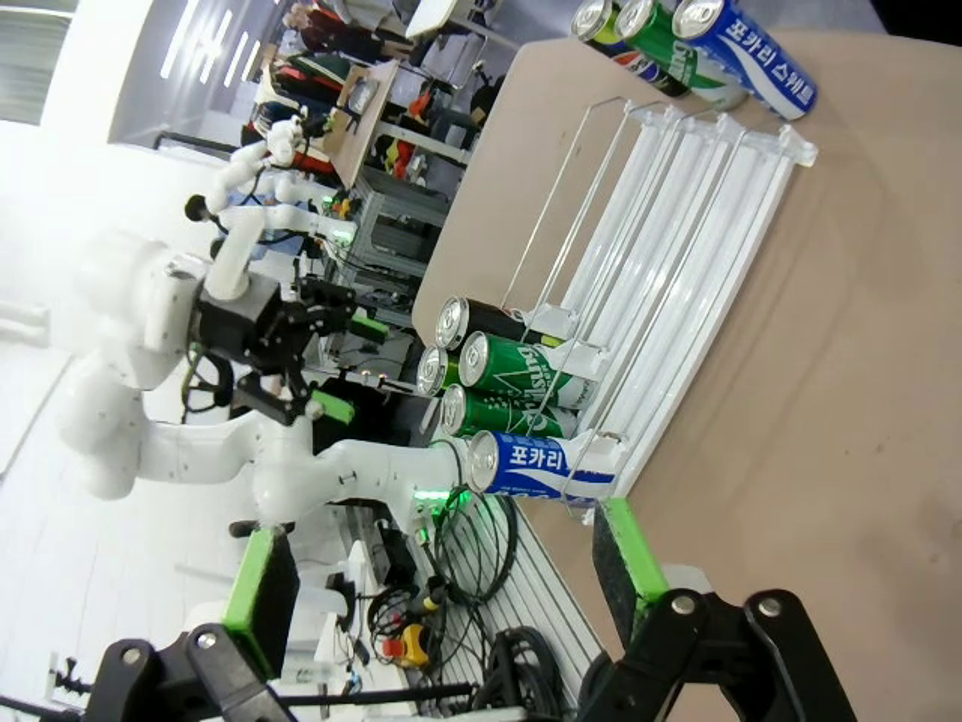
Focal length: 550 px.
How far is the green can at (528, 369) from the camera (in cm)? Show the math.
True size ~ 5.2 cm
Edge pixels: (521, 400), (534, 346)
Apparent size = sqrt((534 - 521)**2 + (400 - 346)**2) = 56 px
Depth = focal length * true size / apparent size = 550 * 5.2 / 56 = 51.1 cm
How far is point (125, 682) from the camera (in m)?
0.07
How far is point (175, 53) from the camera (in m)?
3.82
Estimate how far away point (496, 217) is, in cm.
84.0
